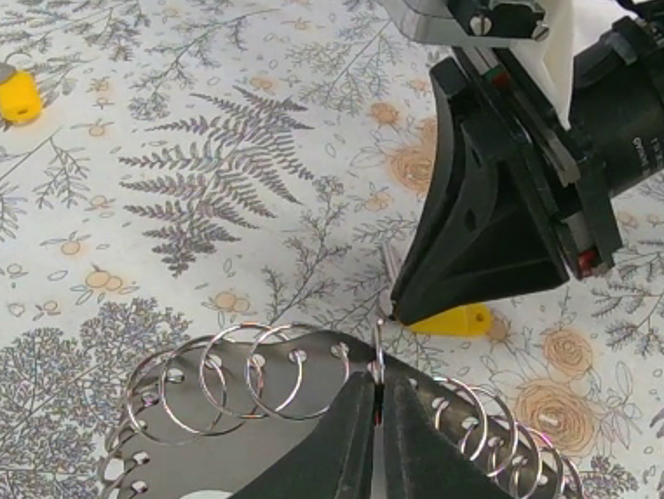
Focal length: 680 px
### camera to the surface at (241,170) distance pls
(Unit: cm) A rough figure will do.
39 cm

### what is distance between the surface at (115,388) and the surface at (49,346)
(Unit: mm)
36 mm

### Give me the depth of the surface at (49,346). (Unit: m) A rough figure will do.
0.30 m

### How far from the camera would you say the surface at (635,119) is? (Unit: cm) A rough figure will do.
24 cm

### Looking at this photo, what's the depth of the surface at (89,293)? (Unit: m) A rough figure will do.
0.32 m

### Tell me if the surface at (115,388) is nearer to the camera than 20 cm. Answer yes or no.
no

